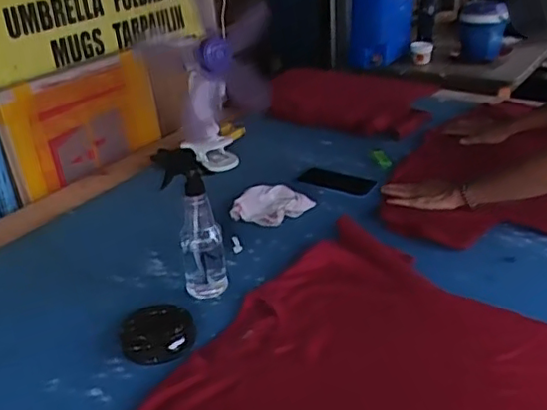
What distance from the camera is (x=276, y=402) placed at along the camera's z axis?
2.685ft

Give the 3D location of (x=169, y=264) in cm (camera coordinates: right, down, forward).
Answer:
(-18.7, 10.7, 109.3)

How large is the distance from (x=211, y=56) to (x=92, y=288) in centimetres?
54.4

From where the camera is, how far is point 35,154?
1423 mm

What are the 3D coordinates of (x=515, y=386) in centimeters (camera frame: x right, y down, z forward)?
(31.6, 23.7, 79.2)

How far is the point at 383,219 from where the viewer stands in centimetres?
120.2

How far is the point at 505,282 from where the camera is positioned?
1020 mm

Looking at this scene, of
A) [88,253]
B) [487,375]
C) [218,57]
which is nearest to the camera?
[487,375]

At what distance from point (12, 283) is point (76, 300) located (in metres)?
0.16

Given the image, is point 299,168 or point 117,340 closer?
point 117,340

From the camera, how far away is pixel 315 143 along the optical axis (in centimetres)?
151.6

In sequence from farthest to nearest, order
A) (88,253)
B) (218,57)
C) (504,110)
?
(504,110), (218,57), (88,253)

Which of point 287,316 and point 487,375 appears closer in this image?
point 487,375

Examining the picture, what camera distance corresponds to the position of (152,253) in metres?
1.13

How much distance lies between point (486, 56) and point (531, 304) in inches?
77.39

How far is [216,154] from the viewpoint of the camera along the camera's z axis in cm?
146.3

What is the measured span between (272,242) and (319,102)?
834 mm

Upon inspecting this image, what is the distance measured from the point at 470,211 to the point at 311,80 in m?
1.09

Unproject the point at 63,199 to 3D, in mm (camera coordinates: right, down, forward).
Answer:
(-483, -13, 1393)

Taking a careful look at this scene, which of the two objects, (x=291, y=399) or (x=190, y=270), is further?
(x=190, y=270)

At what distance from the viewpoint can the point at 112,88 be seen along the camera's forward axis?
5.041ft

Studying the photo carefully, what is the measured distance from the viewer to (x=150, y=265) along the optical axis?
109.8cm

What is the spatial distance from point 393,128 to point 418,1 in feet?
4.68
